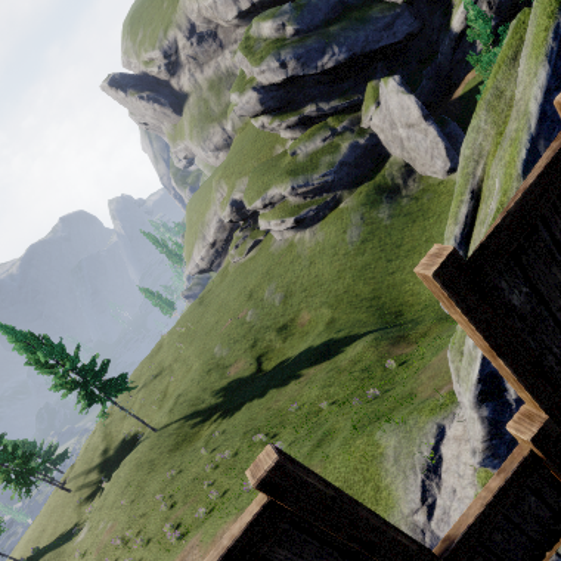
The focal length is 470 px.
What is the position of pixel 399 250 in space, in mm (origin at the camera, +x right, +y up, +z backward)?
(9965, 2311, -39384)

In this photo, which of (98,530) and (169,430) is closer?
(98,530)

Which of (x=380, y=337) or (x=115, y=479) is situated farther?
(x=115, y=479)

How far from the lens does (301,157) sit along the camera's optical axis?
4941 centimetres

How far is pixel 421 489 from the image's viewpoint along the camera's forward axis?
14.6 meters

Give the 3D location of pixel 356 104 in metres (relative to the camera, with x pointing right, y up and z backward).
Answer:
(7.54, 16.53, -48.23)

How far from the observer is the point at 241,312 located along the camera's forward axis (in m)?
48.8

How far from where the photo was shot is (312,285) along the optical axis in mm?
43663

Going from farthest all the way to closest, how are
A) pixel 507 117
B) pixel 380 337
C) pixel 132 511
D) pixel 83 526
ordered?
pixel 83 526
pixel 132 511
pixel 380 337
pixel 507 117

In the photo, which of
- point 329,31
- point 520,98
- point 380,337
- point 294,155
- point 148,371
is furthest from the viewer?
point 148,371

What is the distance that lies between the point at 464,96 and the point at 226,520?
127ft

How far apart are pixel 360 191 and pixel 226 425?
25222mm

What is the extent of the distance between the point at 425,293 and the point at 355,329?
5775 millimetres

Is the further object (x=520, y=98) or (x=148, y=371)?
(x=148, y=371)

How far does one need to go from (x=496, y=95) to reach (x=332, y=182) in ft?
119

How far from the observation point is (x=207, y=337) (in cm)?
5061

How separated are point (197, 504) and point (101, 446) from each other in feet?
101

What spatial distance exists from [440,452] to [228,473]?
16790mm

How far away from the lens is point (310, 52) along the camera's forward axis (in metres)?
45.2

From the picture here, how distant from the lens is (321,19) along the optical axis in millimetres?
45806

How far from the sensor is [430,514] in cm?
1397

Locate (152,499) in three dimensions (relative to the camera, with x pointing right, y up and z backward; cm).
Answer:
(-891, -1541, -3190)

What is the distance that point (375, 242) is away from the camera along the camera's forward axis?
4142cm
